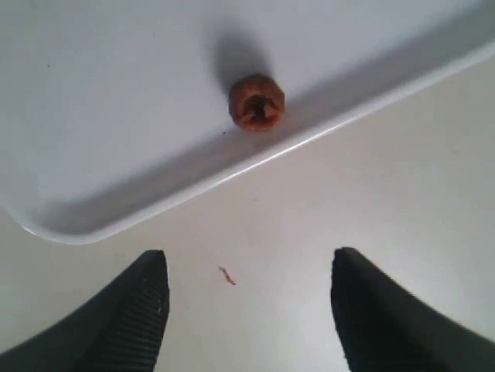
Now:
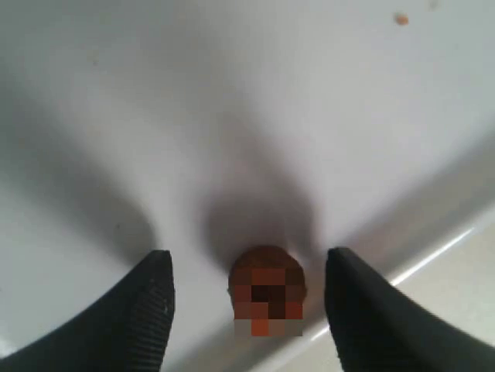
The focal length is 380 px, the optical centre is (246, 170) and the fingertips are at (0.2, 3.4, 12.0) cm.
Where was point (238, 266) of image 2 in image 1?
[234, 89]
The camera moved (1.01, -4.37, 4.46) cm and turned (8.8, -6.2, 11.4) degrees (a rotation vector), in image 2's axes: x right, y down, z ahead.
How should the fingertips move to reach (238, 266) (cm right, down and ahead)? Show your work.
In image 1: (234, 89)
Lens distortion: small
With the camera's turn undone = (234, 89) rotated by (-8.8, 6.2, -11.4) degrees = (265, 148)
Disparity in y = 148 - 266 = -118 px
Pixels from centre = 148 - 170 = -22 px
Depth = (focal length * move down - pixels from centre * move ahead) / disparity = (380 * (-4.37) - (-22) * 4.46) / (-118) = (-1660.6 - (-98.12)) / (-118) = -1562.48 / (-118) = 13.2 cm
Right of the camera = (x - centre x) * depth / focal length = (238 - 246) * 13.2 / 380 = -0.3 cm
Down from the camera = (y - centre y) * depth / focal length = (266 - 170) * 13.2 / 380 = 3.3 cm
From the fingertips = (right, down, depth) - fingertips = (-0.3, 3.3, 13.2) - (0.2, 3.4, 12.0) = (-0.5, -0.1, 1.2) cm
Between the fingers? maybe
